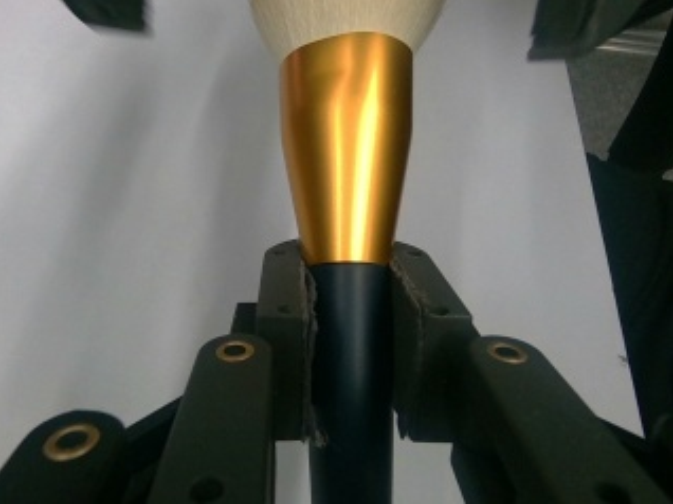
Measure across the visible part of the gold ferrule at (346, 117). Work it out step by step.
Real span ≈ 3.8 cm
Endpoints: (346, 34), (346, 261)
Span in pixels = 261 - 34 = 227 px
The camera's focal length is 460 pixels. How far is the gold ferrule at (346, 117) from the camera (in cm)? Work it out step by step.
Depth = focal length · real span / span in pixels = 460 · 3.8 / 227 = 7.7 cm
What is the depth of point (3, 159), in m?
0.189
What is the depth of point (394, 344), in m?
0.081
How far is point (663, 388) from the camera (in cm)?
23.4
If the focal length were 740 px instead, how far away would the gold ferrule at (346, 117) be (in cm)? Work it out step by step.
Depth = focal length · real span / span in pixels = 740 · 3.8 / 227 = 12.4 cm
